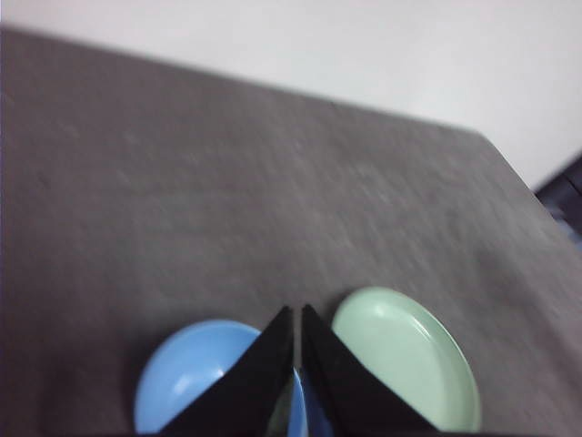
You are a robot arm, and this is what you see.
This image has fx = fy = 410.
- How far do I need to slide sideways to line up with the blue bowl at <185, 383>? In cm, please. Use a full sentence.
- I need to move sideways to line up with the blue bowl at <185, 383>, and the move is 9.8 centimeters left.
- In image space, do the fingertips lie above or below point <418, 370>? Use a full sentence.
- The fingertips appear above point <418, 370> in the image.
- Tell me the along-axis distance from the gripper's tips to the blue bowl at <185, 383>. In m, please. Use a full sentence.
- The approach depth from the fingertips to the blue bowl at <185, 383> is about 0.183 meters.
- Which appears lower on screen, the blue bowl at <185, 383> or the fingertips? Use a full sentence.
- In the camera image, the blue bowl at <185, 383> appears lower than the fingertips.
